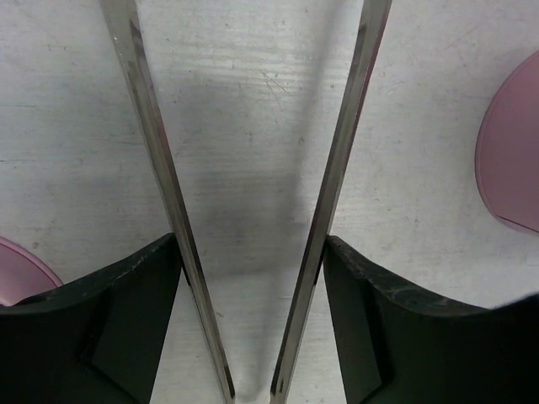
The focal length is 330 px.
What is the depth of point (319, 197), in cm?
16.5
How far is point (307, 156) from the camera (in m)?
0.159
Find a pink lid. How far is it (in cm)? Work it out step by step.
Location: (508, 142)
Endpoints: (507, 79), (507, 223)
Apparent span = 223 - 79 = 144 px
Real span ~ 7.3 cm
Depth = focal length * real span / apparent span = 330 * 7.3 / 144 = 16.7 cm
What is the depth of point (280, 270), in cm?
17.4
